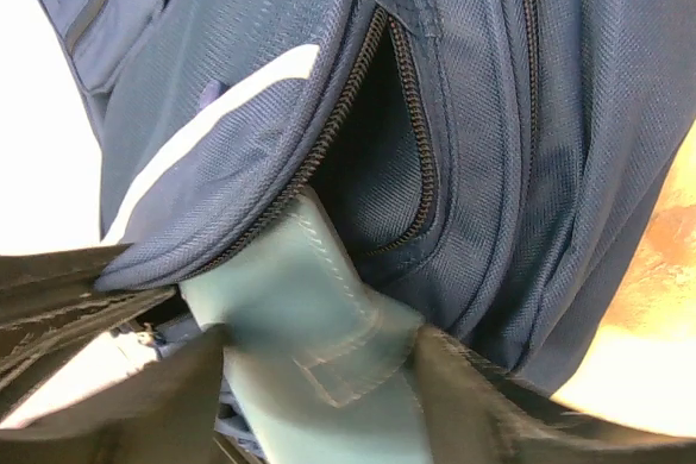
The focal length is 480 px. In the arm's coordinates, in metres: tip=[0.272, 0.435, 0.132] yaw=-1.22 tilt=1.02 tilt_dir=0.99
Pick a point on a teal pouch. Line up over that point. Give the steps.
Teal pouch: pixel (315, 378)
Spot straight below the gripper: (320, 333)
Gap right in the image ≈ 0.008 m
Gap up in the image ≈ -0.010 m
Image right, in the arm's axes = (cos(yaw), sin(yaw)) = (cos(-1.22), sin(-1.22)) = (0.344, -0.939)
Image up, in the arm's axes = (-sin(yaw), cos(yaw)) = (0.939, 0.344)
Move = gap right × image right + gap up × image up = 0.008 × (0.344, -0.939) + (-0.010) × (0.939, 0.344) = (-0.007, -0.011) m
Target = tip + move = (0.272, 0.435) + (-0.007, -0.011) = (0.265, 0.424) m
Distance to move = √((-0.007)² + (-0.011)²) = 0.013 m
Lined up to begin with (within 0.02 m)? 0.013 < 0.02, so yes
